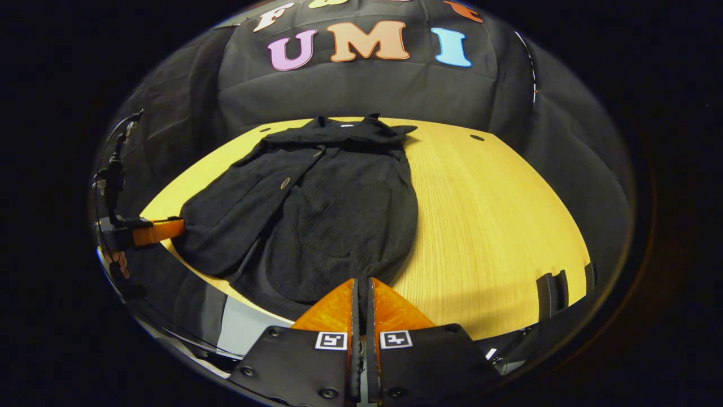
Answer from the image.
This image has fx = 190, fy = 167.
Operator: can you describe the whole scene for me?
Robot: a black garment with buttons is spread over the left part of a yellowish wooden table, leaving the right side mostly bare. orange-tipped gripper fingers with black and white square markers poke in from the bottom, and another orange-tipped device is at the left edge of the table. behind it all is a dark cloth backdrop with colorful letters, including ones spelling umi.
Operator: Need to know the nearer one: the surface at (318, 241) or the surface at (261, 203). Answer in JSON.
Robot: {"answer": "surface at (318, 241)"}
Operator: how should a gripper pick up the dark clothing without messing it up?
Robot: pinch it gently by an edge and lift slowly so the fabric doesn't bunch up or drag.
Operator: I need to know which is nearer the camera, the garment located at (333, 209) or the surface at (374, 86). Answer in JSON.
Robot: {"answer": "garment located at (333, 209)"}
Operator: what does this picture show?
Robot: a black buttoned garment lying on a light wooden table, seen through a fisheye camera with gripper fingers at the bottom.
Operator: Any idea how far the garment located at (333, 209) is from the surface at (264, 216) (millimetres)? Answer in JSON.
Robot: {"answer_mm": 83}
